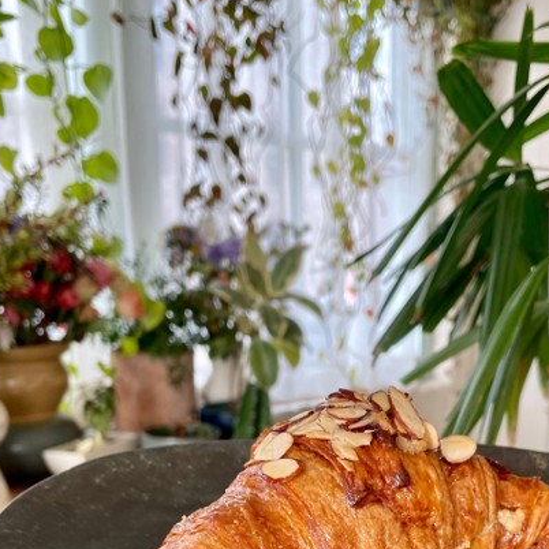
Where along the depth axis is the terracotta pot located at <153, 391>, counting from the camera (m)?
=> It's 1.394 metres away.
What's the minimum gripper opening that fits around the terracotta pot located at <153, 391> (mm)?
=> Something like 96 millimetres.
